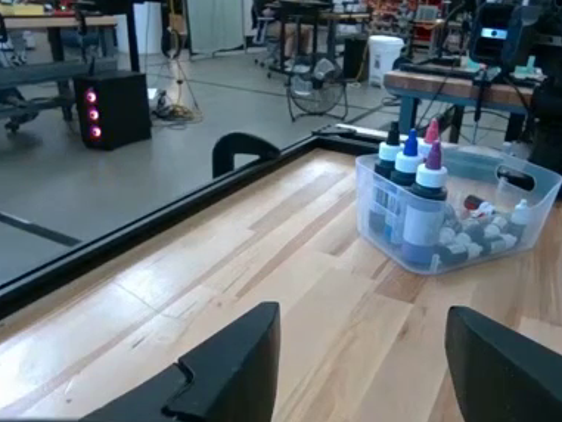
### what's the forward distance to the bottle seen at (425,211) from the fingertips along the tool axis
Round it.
about 33 centimetres

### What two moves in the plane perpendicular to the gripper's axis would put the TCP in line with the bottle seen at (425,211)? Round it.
right 8 centimetres and down 7 centimetres

